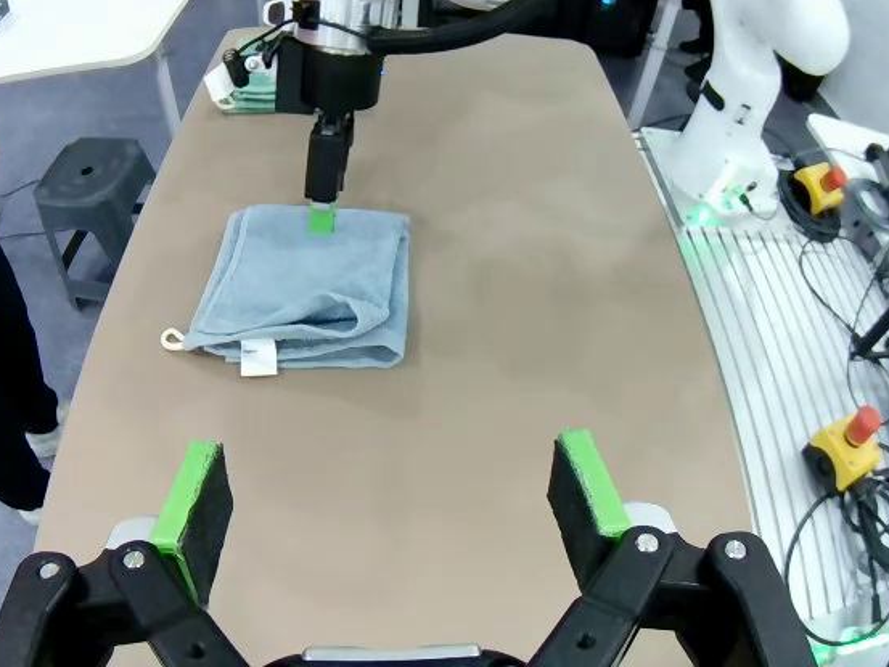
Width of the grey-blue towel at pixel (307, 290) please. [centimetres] 19.4 centimetres
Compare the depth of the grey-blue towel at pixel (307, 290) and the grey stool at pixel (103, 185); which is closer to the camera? the grey-blue towel
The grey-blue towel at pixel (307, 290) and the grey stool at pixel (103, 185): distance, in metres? 1.006 metres
